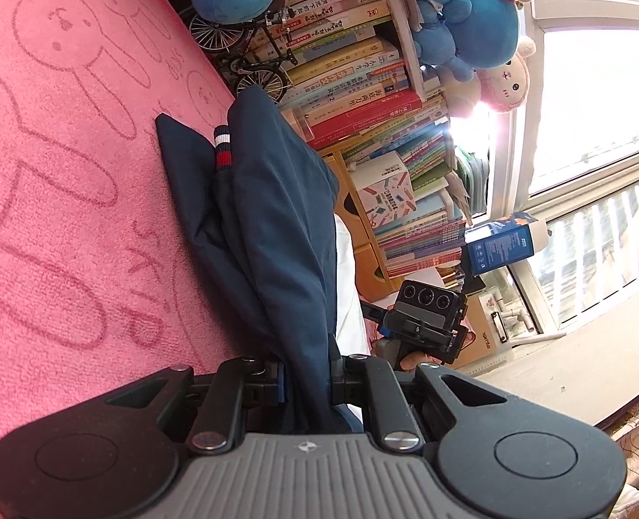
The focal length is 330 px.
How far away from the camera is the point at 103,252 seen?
0.095 meters

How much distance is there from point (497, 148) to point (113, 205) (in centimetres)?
89.5

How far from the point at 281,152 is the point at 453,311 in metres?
0.319

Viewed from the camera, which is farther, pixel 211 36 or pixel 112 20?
pixel 211 36

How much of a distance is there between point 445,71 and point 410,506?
57.3 centimetres

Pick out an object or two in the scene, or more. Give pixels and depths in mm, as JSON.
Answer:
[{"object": "pink bunny-print blanket", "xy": [54, 192], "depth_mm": 78}]

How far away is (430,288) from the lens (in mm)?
405

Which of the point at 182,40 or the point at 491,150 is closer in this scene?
the point at 182,40

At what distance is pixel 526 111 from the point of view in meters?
0.632

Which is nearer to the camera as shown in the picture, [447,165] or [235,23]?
[235,23]

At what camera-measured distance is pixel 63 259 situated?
0.076m

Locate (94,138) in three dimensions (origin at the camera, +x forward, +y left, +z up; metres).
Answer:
(0.104, 0.091, 0.050)

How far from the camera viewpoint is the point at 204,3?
22.0 centimetres

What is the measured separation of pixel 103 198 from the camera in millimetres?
102

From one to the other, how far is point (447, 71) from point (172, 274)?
527 mm

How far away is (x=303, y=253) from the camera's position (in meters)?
0.130

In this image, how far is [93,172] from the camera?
99 millimetres

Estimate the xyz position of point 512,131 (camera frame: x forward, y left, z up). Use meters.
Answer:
(0.696, -0.505, 0.333)
